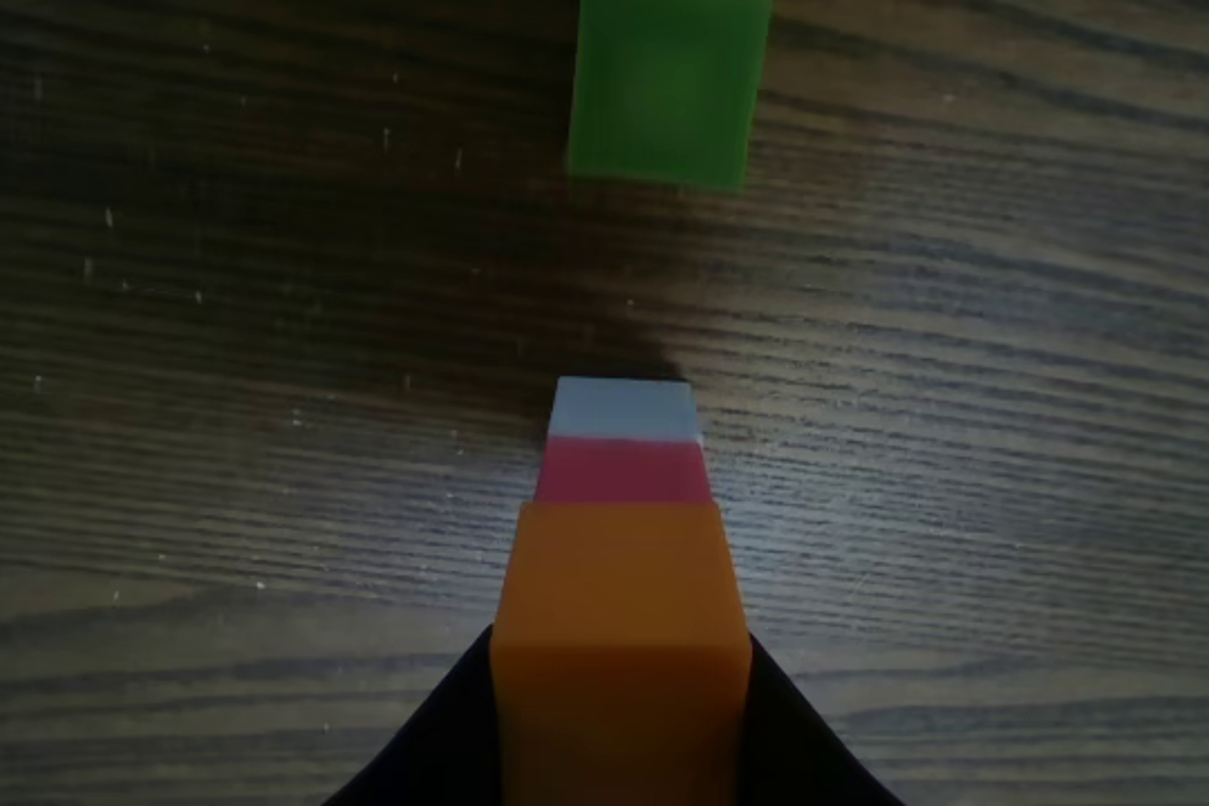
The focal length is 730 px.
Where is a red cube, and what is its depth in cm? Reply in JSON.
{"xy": [623, 473], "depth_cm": 10.7}
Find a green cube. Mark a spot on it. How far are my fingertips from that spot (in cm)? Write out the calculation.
Where the fingertips would meet: pixel (610, 673), depth ~ 9.6 cm
Green cube: pixel (670, 83), depth ~ 10.1 cm
Ahead = object depth - fingertip depth = 10.1 - 9.6 = 0.5 cm
Right of the fingertips ~ 0.8 cm
Down from the fingertips ~ -8.0 cm
Total distance = sqrt(ahead**2 + right**2 + down**2) = sqrt(0.5**2 + 0.8**2 + (-8.0)**2) = 8.1 cm
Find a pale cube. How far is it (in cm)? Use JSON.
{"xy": [625, 413], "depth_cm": 12.7}
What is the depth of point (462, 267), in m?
0.135
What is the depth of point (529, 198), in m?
0.131
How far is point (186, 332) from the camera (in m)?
0.139
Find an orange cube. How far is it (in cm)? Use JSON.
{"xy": [623, 650], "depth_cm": 7.6}
